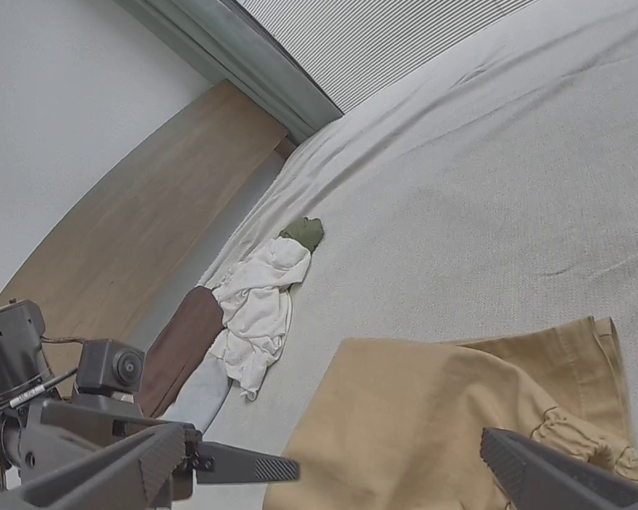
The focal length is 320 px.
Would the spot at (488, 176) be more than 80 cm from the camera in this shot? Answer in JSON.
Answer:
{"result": false}
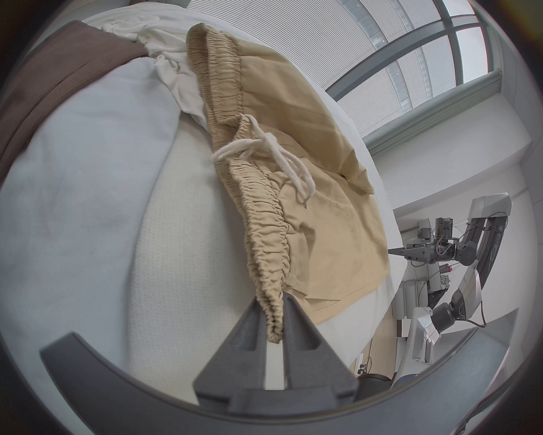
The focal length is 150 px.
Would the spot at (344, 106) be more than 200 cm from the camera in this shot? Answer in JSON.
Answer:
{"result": false}
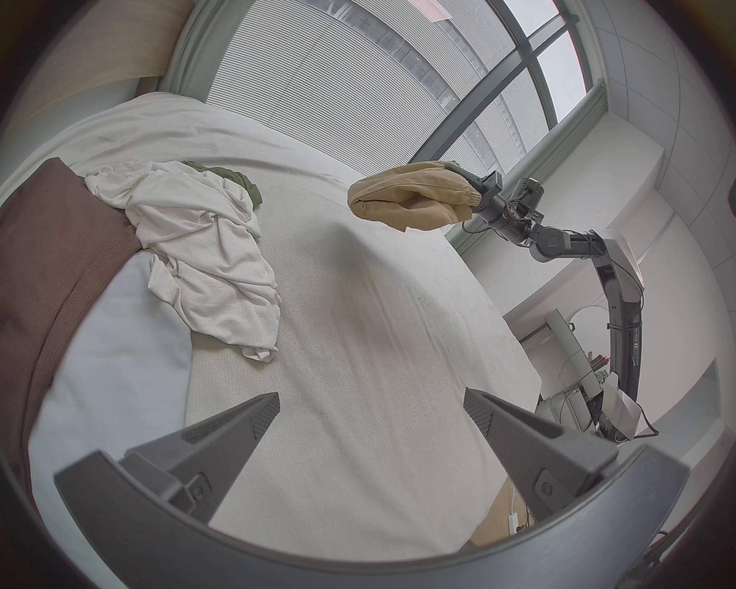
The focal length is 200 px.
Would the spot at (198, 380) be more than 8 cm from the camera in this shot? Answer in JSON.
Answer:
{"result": true}
